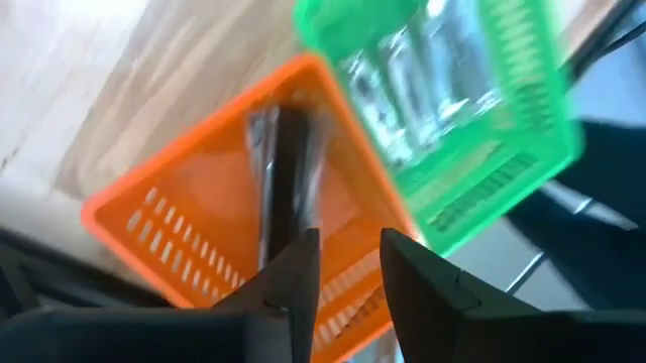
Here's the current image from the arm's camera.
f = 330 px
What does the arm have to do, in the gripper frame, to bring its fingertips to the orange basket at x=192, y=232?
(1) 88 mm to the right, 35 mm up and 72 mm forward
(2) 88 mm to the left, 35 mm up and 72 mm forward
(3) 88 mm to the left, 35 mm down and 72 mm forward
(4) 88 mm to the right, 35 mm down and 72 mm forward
3
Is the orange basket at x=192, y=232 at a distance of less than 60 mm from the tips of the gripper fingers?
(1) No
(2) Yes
1
